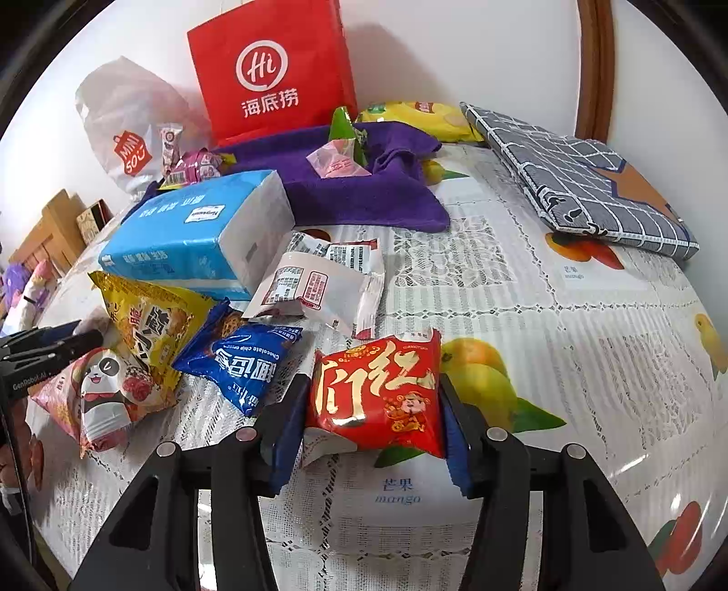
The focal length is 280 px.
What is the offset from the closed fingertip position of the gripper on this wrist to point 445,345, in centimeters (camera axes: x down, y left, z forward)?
(-1.8, -3.7, 0.7)

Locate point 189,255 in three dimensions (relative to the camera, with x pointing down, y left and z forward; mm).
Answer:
(-31, 104, 135)

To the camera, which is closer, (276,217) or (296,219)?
(276,217)

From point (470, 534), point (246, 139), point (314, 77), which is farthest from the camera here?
point (246, 139)

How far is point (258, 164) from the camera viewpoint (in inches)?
13.30

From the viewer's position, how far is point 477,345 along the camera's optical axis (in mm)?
134

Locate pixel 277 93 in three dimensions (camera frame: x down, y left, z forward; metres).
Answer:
(-0.303, 0.129, 0.292)

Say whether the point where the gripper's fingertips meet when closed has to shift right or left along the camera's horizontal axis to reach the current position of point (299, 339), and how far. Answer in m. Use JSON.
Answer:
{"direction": "left", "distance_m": 0.039}

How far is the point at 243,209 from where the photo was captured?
143 mm

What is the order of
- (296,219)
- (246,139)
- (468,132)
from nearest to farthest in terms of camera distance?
1. (296,219)
2. (468,132)
3. (246,139)

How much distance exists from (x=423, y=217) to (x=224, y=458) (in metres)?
0.192

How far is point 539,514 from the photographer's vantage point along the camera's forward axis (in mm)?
74

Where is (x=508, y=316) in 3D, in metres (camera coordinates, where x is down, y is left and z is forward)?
(0.004, -0.077, 0.142)

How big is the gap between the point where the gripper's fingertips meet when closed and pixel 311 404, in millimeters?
39

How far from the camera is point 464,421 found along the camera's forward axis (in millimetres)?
80

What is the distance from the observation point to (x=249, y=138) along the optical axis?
0.347 metres

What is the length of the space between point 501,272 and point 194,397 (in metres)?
0.196

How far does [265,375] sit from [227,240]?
0.074 metres

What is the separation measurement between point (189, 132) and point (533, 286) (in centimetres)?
52.8

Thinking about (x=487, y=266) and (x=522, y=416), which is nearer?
(x=522, y=416)

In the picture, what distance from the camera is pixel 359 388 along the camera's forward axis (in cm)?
9.6

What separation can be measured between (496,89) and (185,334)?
573 mm

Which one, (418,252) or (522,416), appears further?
(418,252)

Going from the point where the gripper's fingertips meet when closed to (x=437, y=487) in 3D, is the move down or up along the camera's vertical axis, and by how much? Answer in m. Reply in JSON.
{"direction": "down", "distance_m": 0.032}

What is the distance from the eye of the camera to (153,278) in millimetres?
157

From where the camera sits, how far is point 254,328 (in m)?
0.135

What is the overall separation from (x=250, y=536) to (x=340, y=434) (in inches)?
2.06
